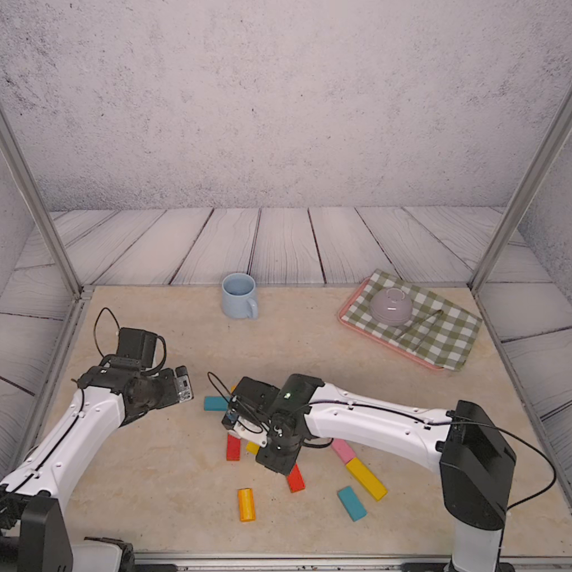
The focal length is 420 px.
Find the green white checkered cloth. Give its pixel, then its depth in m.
(439, 333), 1.114 m
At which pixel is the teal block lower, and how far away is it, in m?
(348, 497), 0.848 m
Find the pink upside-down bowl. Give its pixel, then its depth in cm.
(390, 306), 112.5 cm
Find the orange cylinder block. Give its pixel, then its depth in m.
(246, 497), 0.842 m
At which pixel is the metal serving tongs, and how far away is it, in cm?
(436, 314), 115.8 cm
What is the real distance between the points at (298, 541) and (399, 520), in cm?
20.2
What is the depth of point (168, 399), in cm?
77.4
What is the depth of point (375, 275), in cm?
123.9
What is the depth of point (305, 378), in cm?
61.9
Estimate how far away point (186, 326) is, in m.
1.153
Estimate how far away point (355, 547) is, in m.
0.796
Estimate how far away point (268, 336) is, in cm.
112.9
